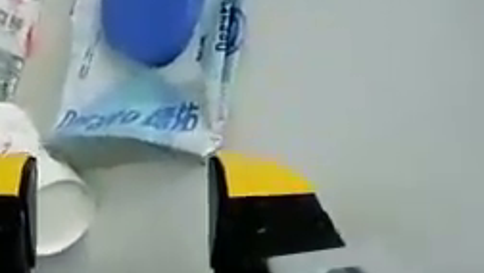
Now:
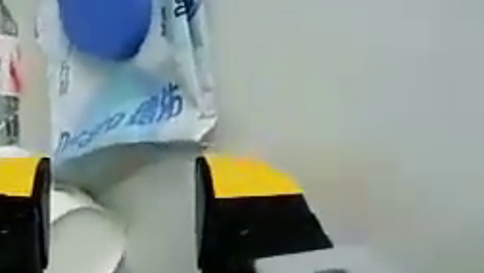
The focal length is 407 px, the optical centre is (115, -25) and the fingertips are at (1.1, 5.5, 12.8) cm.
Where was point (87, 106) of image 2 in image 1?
[102, 94]
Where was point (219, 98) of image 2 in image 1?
[228, 128]
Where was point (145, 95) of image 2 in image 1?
[163, 103]
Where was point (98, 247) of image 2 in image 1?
[68, 215]
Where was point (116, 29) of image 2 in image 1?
[153, 39]
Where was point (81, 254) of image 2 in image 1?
[52, 220]
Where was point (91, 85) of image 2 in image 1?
[110, 77]
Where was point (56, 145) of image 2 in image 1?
[61, 119]
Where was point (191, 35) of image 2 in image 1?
[223, 69]
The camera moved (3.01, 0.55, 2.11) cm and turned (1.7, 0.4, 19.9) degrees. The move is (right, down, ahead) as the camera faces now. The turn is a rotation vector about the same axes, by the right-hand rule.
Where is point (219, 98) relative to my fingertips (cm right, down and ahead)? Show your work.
Match in image 1: (228, 128)
Lens distortion: too large to triangulate
Depth by eye ≈ 14.3 cm
Right of the camera ≈ 3.9 cm
Down from the camera ≈ 4.6 cm
From the fingertips = (right, down, depth) − fingertips = (3.9, 4.6, 14.3) − (1.1, 5.5, 12.8) = (2.8, -0.9, 1.5) cm
Between the fingers? no
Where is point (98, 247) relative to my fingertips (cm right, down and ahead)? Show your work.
Match in image 1: (68, 215)
Lens distortion: too large to triangulate
Depth by eye ≈ 16.4 cm
Right of the camera ≈ -0.8 cm
Down from the camera ≈ 13.1 cm
From the fingertips = (right, down, depth) − fingertips = (-0.8, 13.1, 16.4) − (1.1, 5.5, 12.8) = (-1.9, 7.6, 3.6) cm
Between the fingers? no
